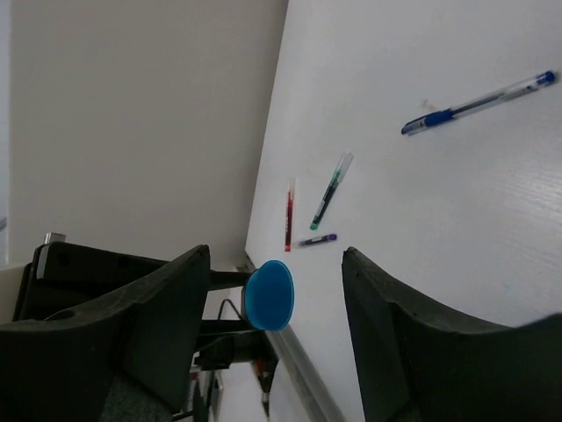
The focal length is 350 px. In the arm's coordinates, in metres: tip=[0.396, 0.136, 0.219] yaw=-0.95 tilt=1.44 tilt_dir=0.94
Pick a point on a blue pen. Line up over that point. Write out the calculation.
Blue pen: pixel (547, 78)
Spot straight below the gripper: (560, 281)
Error right in the picture ~ 0.032 m (as if seen from straight overhead; perspective puts the point's pixel left of the landing spot)
Error up in the picture ~ 0.134 m
Picture right, in the arm's axes = (cos(yaw), sin(yaw)) = (cos(-0.95), sin(-0.95)) = (0.582, -0.813)
Picture up, in the arm's axes = (-sin(yaw), cos(yaw)) = (0.813, 0.582)
Move = error right * picture right + error up * picture up = 0.032 * (0.582, -0.813) + 0.134 * (0.813, 0.582) = (0.128, 0.052) m
Target = tip + move = (0.396, 0.136) + (0.128, 0.052) = (0.524, 0.188) m
Distance to move = sqrt(0.128**2 + 0.052**2) = 0.138 m
Lined up already (within 0.02 m)? 0.138 >= 0.02, so no
